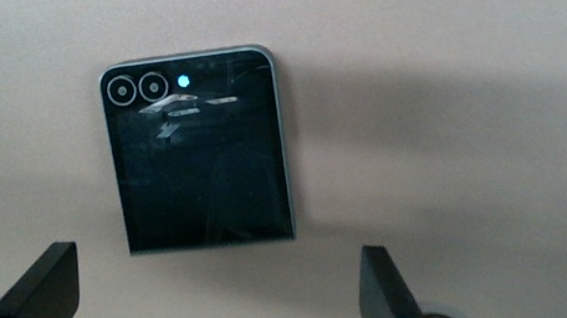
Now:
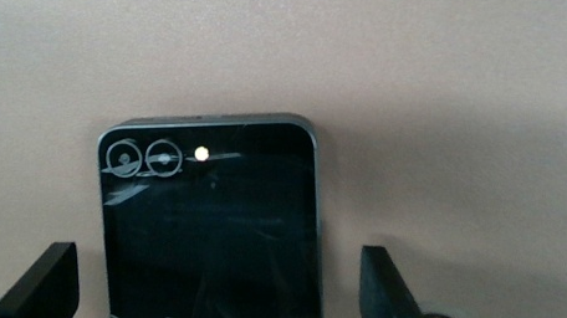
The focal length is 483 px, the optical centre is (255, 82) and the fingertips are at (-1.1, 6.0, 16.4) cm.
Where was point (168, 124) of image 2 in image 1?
[155, 60]
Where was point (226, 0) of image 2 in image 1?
out of view
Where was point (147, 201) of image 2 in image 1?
[144, 124]
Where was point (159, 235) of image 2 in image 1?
[157, 150]
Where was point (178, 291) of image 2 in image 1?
[176, 194]
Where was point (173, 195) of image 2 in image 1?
[164, 117]
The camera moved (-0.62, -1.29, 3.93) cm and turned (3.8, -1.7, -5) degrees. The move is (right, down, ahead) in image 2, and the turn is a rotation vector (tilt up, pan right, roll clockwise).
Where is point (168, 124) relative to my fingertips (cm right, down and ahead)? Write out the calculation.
In image 1: (155, 60)
Lens distortion: small
With the camera's turn undone = (155, 60) rotated by (-3.8, 1.7, 5) degrees = (171, 84)
Parallax in y = 84 - 124 = -40 px
Pixels from centre = 84 - 82 = 2 px
Depth = (focal length × move down - pixels from centre × move ahead) / parallax = (483 × (-1.29) - 2 × 3.93) / (-40) = (-623.07 - 7.86) / (-40) = -630.93 / (-40) = 15.8 cm
Right of the camera = (x - centre x) × depth / focal length = (168 - 255) × 15.8 / 483 = -2.8 cm
Down from the camera = (y - centre y) × depth / focal length = (124 - 82) × 15.8 / 483 = 1.4 cm
Offset = (right, down, depth) - fingertips = (-2.8, 1.4, 15.8) - (-1.1, 6.0, 16.4) = (-1.7, -4.6, -0.6) cm
Between the fingers? no
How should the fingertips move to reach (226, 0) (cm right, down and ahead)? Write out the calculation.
In image 1: out of view, so can't triangulate
Depth by eye ≈ 16.4 cm
Right of the camera = (x - centre x) × depth / focal length = (226 - 255) × 16.4 / 483 = -1.0 cm
Down from the camera = (y - centre y) × depth / focal length = (0 - 82) × 16.4 / 483 = -2.8 cm
Offset = (right, down, depth) - fingertips = (-1.0, -2.8, 16.4) - (-1.1, 6.0, 16.4) = (0.1, -8.8, 0.0) cm
Between the fingers? no
